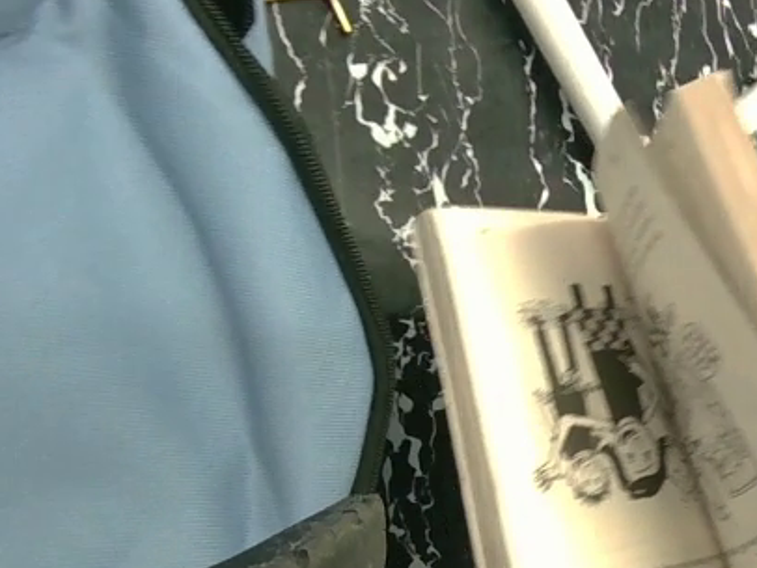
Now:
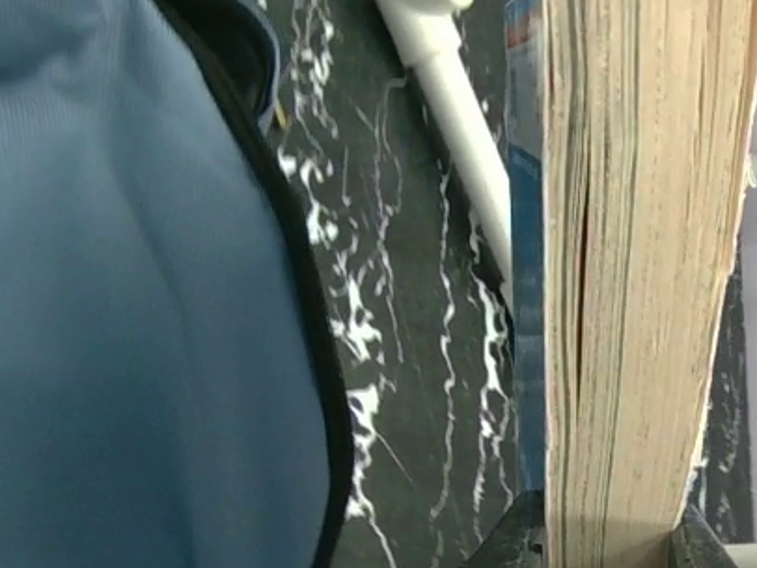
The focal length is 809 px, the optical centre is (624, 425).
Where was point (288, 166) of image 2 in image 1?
[359, 71]
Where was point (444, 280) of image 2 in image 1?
[535, 163]
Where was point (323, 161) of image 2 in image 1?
[394, 60]
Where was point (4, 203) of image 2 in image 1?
[21, 153]
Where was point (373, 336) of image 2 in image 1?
hidden
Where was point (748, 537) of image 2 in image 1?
out of view
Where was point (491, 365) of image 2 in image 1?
hidden
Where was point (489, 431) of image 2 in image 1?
hidden
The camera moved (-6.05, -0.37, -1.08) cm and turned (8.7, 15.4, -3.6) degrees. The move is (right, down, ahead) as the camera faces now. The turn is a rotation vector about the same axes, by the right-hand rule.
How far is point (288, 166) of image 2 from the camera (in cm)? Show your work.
Same point in image 1: (359, 71)
Lens distortion: small
Corrected for the turn = (359, 71) rotated by (-8.7, -15.4, 3.6) degrees = (135, 151)
Disparity in x = 135 - 288 = -153 px
Pixels from centre = 135 - 624 = -489 px
Depth = (focal length × move right - pixels from centre × move ahead) / disparity = (809 × (-6.05) - (-489) × (-1.08)) / (-153) = (-4894.45 - 528.12) / (-153) = -5422.57 / (-153) = 35.4 cm
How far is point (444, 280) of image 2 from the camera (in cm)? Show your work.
Same point in image 1: (535, 163)
Lens distortion: small
Corrected for the turn = (535, 163) rotated by (-8.7, -15.4, 3.6) degrees = (324, 269)
Disparity in x = 324 - 444 = -120 px
Pixels from centre = 324 - 624 = -300 px
Depth = (focal length × move right - pixels from centre × move ahead) / disparity = (809 × (-6.05) - (-300) × (-1.08)) / (-120) = (-4894.45 - 324) / (-120) = -5218.45 / (-120) = 43.5 cm
